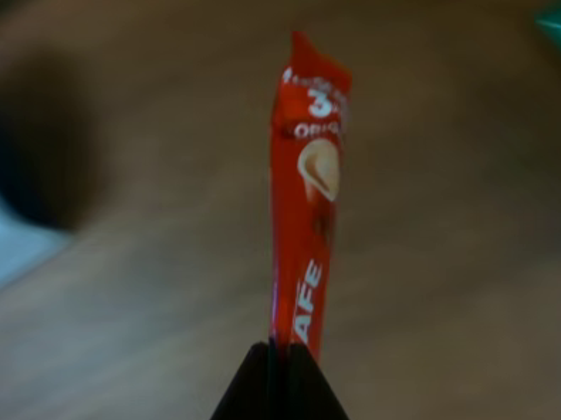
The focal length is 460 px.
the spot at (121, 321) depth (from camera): 276 mm
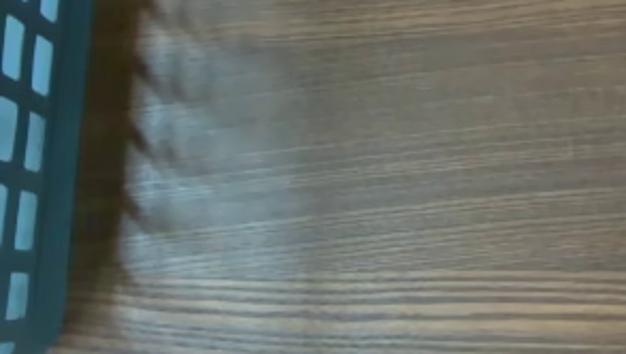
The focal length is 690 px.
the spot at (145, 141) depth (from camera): 384 mm
